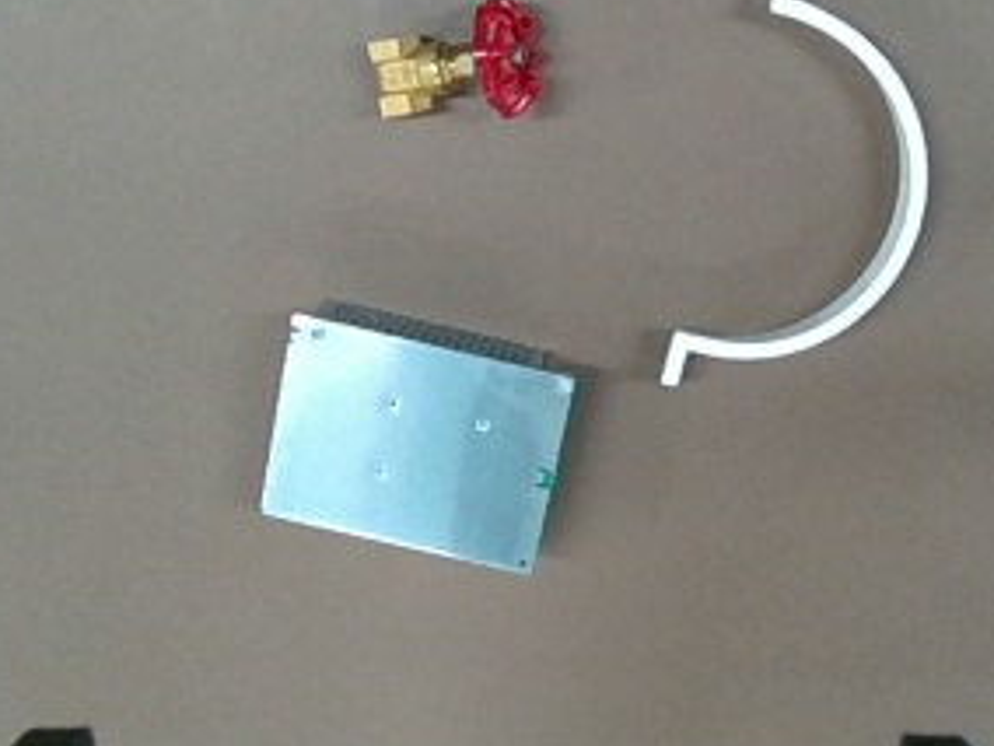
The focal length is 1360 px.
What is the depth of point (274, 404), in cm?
65.7
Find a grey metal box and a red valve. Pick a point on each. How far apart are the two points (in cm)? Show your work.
Grey metal box: pixel (418, 436), depth ≈ 61.6 cm
Red valve: pixel (505, 36), depth ≈ 57.4 cm
Offset across the image ≈ 17.8 cm
Depth offset = 61.6 − 57.4 = 4.2 cm
Straight-line distance = √(offset across the image² + depth offset²) = √(17.8² + 4.2²) = 18.3 cm
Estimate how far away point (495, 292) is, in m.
0.64
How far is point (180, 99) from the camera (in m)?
0.63
